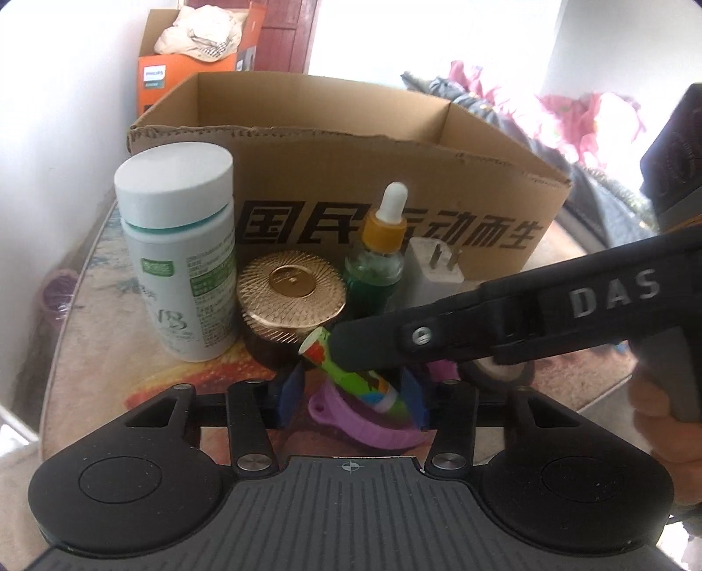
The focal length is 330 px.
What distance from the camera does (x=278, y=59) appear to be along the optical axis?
156.2cm

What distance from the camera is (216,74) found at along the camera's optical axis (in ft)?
0.852

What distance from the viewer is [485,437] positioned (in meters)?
0.162

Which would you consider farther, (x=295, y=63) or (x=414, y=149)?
(x=295, y=63)

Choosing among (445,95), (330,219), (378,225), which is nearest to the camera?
(378,225)

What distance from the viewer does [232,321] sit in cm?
16.4

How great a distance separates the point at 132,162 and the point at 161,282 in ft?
0.168

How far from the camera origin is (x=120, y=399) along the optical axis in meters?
0.136

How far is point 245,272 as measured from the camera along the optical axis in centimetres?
16.1

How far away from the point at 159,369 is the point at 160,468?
0.122 meters

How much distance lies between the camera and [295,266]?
171 mm

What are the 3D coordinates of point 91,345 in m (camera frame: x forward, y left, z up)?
(0.151, 0.158, -0.033)

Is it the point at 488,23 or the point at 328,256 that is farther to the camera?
the point at 488,23

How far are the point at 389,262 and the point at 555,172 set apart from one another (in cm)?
17.9

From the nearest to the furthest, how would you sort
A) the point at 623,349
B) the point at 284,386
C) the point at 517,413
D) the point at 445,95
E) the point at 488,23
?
the point at 517,413 → the point at 284,386 → the point at 623,349 → the point at 445,95 → the point at 488,23

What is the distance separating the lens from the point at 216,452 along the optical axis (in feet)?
0.437

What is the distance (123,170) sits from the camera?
3.86 inches

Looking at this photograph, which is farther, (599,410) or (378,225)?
(599,410)

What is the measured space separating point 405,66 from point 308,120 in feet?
6.201

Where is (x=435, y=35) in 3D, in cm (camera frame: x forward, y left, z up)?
(156.8, -52.1, 159.1)

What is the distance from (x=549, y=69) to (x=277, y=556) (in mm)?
3290

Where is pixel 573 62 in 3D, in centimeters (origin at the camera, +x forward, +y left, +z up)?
(177.2, -183.6, 189.0)

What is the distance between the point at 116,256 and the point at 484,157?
268 mm
